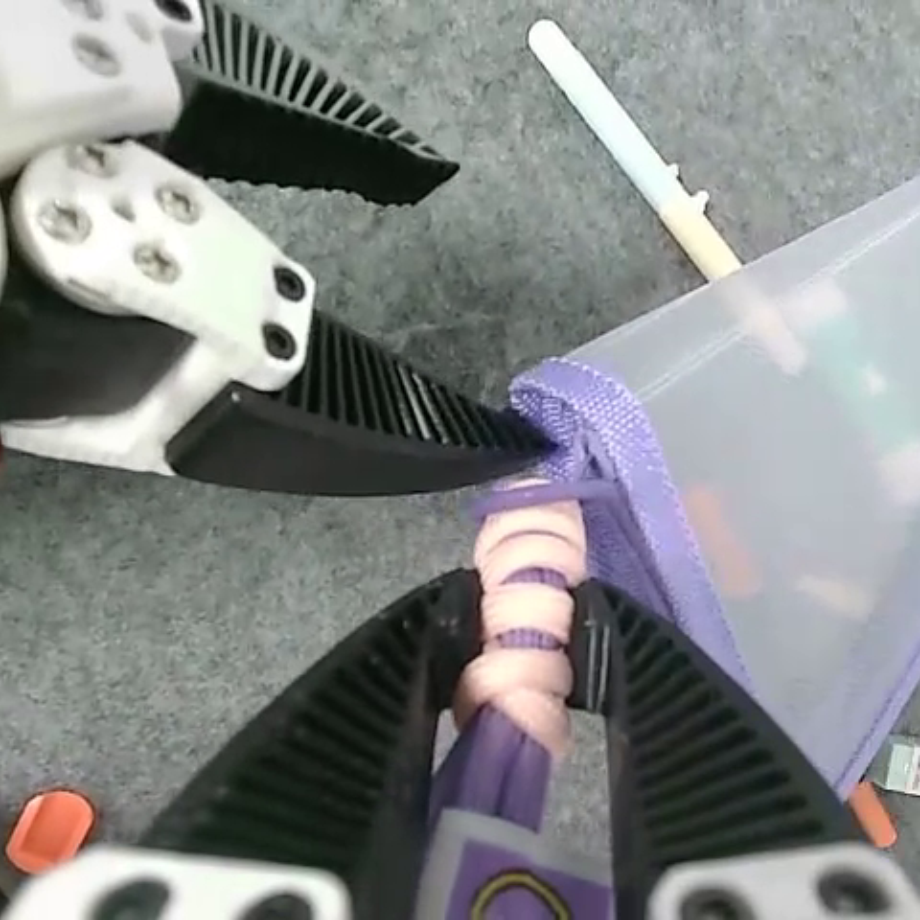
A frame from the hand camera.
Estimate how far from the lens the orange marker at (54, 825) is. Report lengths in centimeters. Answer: ~24.2 centimeters
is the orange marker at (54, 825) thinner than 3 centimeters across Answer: yep
